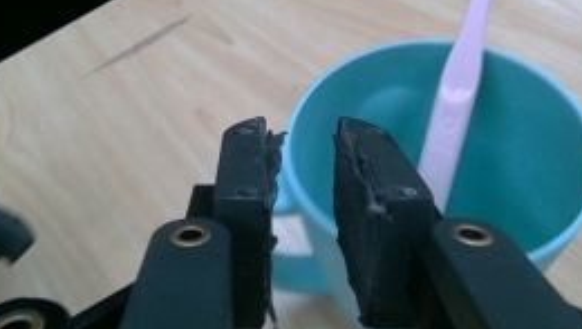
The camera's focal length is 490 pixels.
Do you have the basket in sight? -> Nope.
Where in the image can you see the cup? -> [507, 139]
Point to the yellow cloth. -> This image doesn't seem to have a yellow cloth in it.
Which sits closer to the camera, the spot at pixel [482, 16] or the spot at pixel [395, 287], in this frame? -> The spot at pixel [395, 287] is nearer the lens.
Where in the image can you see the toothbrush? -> [462, 68]
